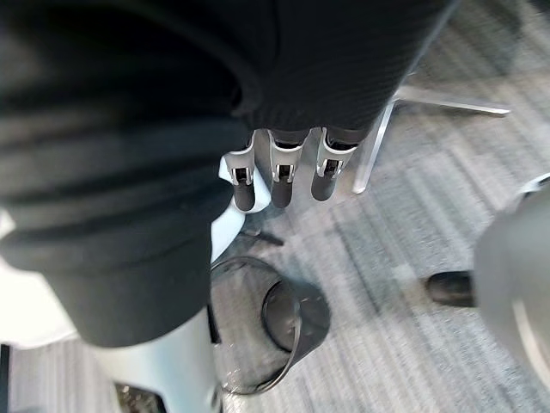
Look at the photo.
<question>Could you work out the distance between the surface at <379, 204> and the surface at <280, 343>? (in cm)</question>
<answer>About 40.9 cm</answer>
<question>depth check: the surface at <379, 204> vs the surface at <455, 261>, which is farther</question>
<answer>The surface at <379, 204></answer>
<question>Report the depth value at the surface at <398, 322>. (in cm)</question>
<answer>About 56.2 cm</answer>
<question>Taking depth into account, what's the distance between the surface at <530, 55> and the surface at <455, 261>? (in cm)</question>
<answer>About 47.4 cm</answer>
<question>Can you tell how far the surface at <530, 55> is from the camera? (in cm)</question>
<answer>About 53.8 cm</answer>
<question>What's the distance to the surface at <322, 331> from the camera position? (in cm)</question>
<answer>About 57.8 cm</answer>
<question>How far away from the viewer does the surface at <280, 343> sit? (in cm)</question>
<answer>About 62.1 cm</answer>
